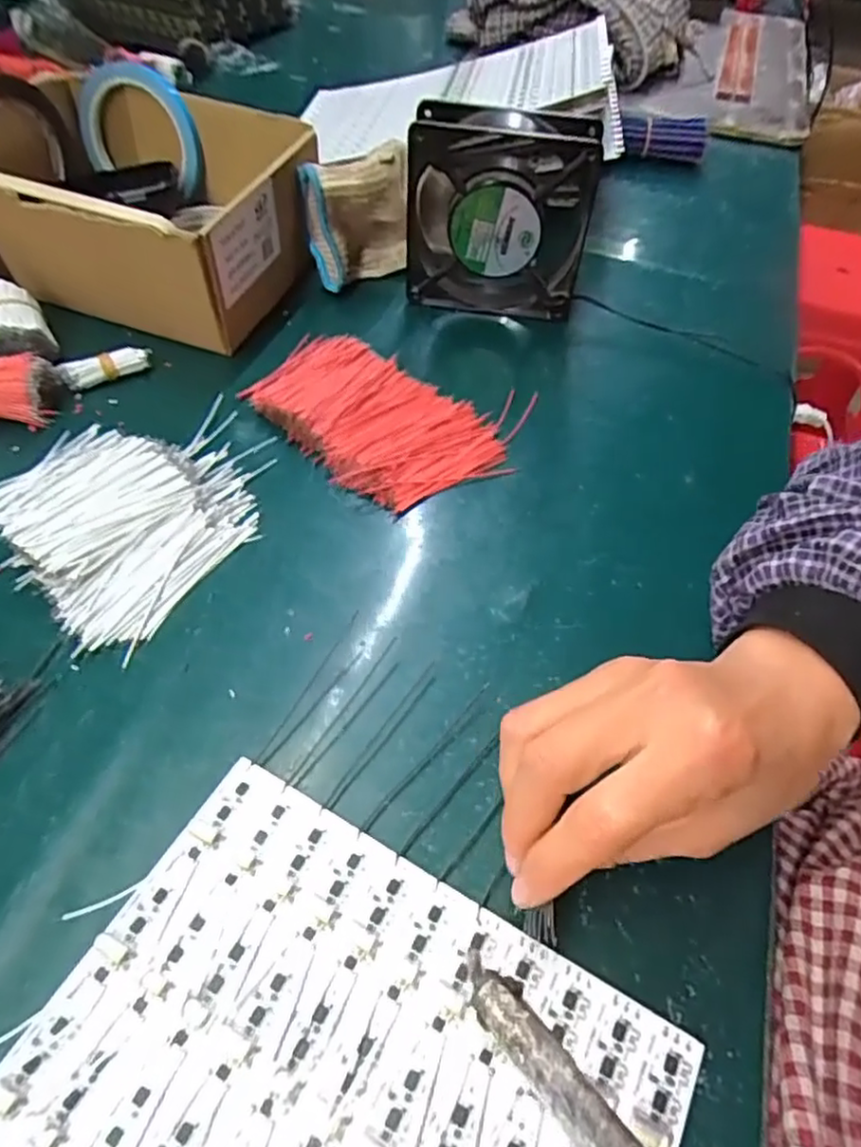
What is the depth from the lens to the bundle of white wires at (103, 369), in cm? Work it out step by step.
Edge pixels: (61, 380), (150, 357)
Physical size across the view ~ 5.8 cm
Apparent size = sqrt((150 - 61)**2 + (380 - 357)**2) = 92 px
Focal length ~ 670 px
Distance from the camera = focal length * physical size / apparent size = 670 * 5.8 / 92 = 42.2 cm
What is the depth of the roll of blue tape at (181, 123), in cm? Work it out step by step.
Edge pixels: (89, 71), (198, 198)
Physical size across the view ~ 12.5 cm
Apparent size = sqrt((198 - 89)**2 + (198 - 71)**2) = 167 px
Distance from the camera = focal length * physical size / apparent size = 670 * 12.5 / 167 = 50.1 cm
